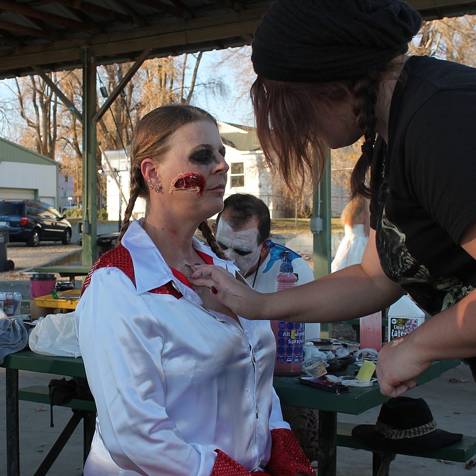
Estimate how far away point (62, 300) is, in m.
4.203
